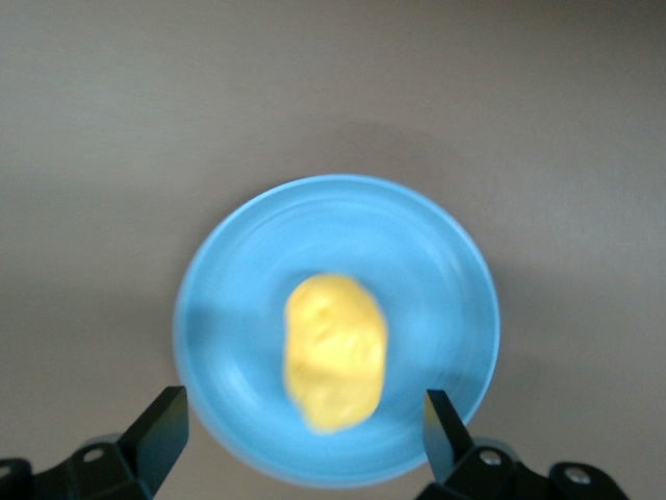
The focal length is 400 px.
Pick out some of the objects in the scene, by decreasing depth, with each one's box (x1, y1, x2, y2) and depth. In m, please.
- blue plate: [174, 175, 499, 488]; 0.263 m
- yellow potato: [284, 274, 387, 432]; 0.223 m

